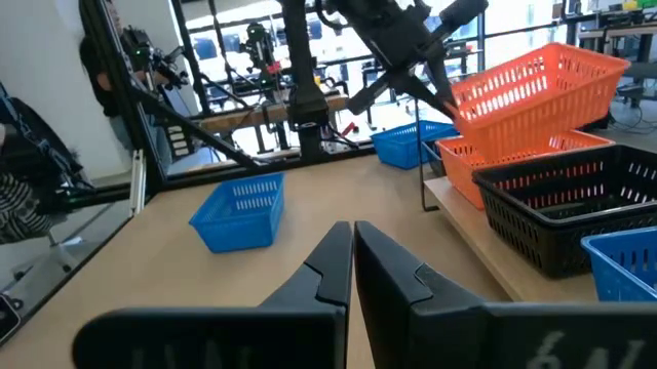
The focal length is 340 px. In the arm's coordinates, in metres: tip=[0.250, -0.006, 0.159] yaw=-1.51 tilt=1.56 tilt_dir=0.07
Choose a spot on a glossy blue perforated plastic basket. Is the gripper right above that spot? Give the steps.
Glossy blue perforated plastic basket: pixel (621, 250)
Going straight down, the gripper lands: below the picture
Offset right in the picture ≈ 0.177 m
Offset up in the picture ≈ 0.100 m
Picture right, in the arm's axes = (cos(yaw), sin(yaw)) = (cos(-1.51), sin(-1.51)) = (0.061, -0.998)
Picture up, in the arm's axes = (-sin(yaw), cos(yaw)) = (0.998, 0.061)
Move = offset right · picture right + offset up · picture up = 0.177 · (0.061, -0.998) + 0.100 · (0.998, 0.061) = (0.111, -0.171) m
New position = tip + move = (0.250, -0.006) + (0.111, -0.171) = (0.361, -0.177) m
Distance to move = √(0.111² + (-0.171)²) = 0.204 m
Lined up (within 0.02 m)? 0.204 ≥ 0.02, so no
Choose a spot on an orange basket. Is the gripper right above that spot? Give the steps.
Orange basket: pixel (571, 92)
Going straight down, the gripper lands: below the picture
Offset right in the picture ≈ 0.249 m
Offset up in the picture ≈ 0.272 m
Picture right, in the arm's axes = (cos(yaw), sin(yaw)) = (cos(-1.51), sin(-1.51)) = (0.061, -0.998)
Picture up, in the arm's axes = (-sin(yaw), cos(yaw)) = (0.998, 0.061)
Move = offset right · picture right + offset up · picture up = 0.249 · (0.061, -0.998) + 0.272 · (0.998, 0.061) = (0.287, -0.232) m
New position = tip + move = (0.250, -0.006) + (0.287, -0.232) = (0.537, -0.238) m
Distance to move = √(0.287² + (-0.232)²) = 0.369 m
Lined up (within 0.02 m)? 0.369 ≥ 0.02, so no
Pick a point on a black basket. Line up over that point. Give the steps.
Black basket: pixel (562, 198)
Going straight down, the gripper lands: below the picture
Offset right in the picture ≈ 0.228 m
Offset up in the picture ≈ 0.239 m
Picture right, in the arm's axes = (cos(yaw), sin(yaw)) = (cos(-1.51), sin(-1.51)) = (0.061, -0.998)
Picture up, in the arm's axes = (-sin(yaw), cos(yaw)) = (0.998, 0.061)
Move = offset right · picture right + offset up · picture up = 0.228 · (0.061, -0.998) + 0.239 · (0.998, 0.061) = (0.252, -0.213) m
New position = tip + move = (0.250, -0.006) + (0.252, -0.213) = (0.502, -0.219) m
Distance to move = √(0.252² + (-0.213)²) = 0.330 m
Lined up before the move (within 0.02 m)? 0.330 ≥ 0.02, so no
